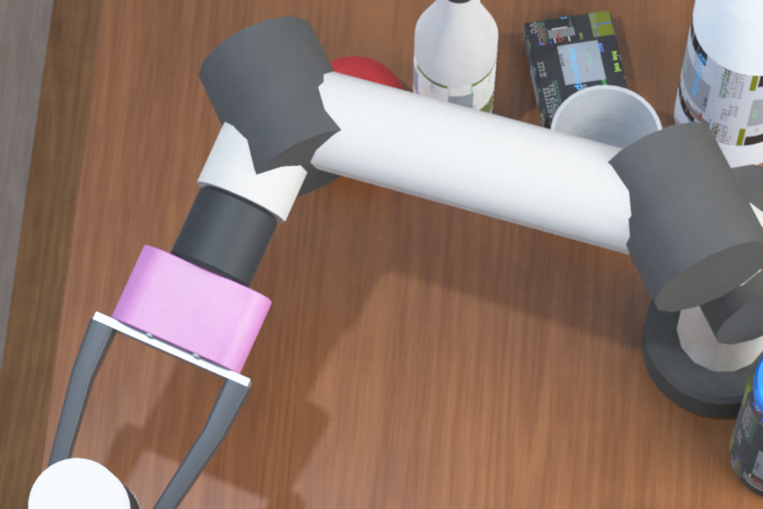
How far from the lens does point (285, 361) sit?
94.13 inches

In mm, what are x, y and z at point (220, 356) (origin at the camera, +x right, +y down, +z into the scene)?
(-107, 68, 2159)

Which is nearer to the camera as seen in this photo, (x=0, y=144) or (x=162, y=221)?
(x=162, y=221)

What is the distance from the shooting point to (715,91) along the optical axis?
2.354m

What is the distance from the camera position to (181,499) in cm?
216.4

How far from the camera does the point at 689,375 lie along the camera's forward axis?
2.350 metres

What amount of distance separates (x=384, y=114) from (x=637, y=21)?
0.410 m

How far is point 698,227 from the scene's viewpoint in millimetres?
2080

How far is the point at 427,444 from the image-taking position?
2.365 metres

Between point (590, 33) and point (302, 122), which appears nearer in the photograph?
point (302, 122)

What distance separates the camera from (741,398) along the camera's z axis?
2.345 metres

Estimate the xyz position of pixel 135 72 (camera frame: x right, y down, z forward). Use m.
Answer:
(-0.188, -0.138, 2.486)

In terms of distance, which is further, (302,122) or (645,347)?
(645,347)

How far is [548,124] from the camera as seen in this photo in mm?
2451

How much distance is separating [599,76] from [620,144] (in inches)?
2.14

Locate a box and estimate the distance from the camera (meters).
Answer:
[571, 58], 2.462 meters

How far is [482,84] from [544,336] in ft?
0.629

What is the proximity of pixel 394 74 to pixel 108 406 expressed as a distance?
34.2 centimetres
